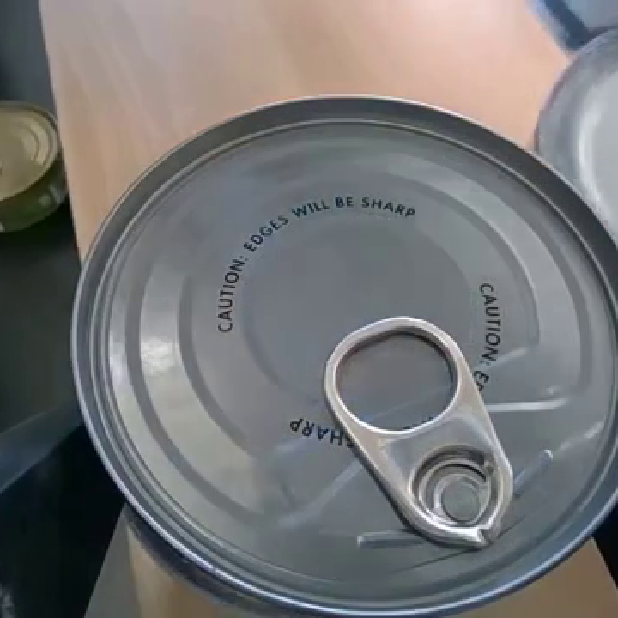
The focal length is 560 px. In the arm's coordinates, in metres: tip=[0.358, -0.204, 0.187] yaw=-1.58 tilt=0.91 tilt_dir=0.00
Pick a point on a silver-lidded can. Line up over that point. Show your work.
Silver-lidded can: at (356, 344)
Spot straight below the gripper: (356, 404)
Gap right in the image ≈ -0.002 m
Gap up in the image ≈ -0.001 m
Image right, in the arm's axes = (cos(yaw), sin(yaw)) = (cos(-1.58), sin(-1.58)) = (-0.009, -1.000)
Image up, in the arm's axes = (-sin(yaw), cos(yaw)) = (1.000, -0.009)
Move = gap right × image right + gap up × image up = -0.002 × (-0.009, -1.000) + (-0.001) × (1.000, -0.009) = (-0.001, 0.002) m
Target = tip + move = (0.358, -0.204) + (-0.001, 0.002) = (0.357, -0.202) m
Length of the move = √((-0.001)² + 0.002²) = 0.002 m
Lined up before the move (within 0.02 m)? 0.002 < 0.02, so yes
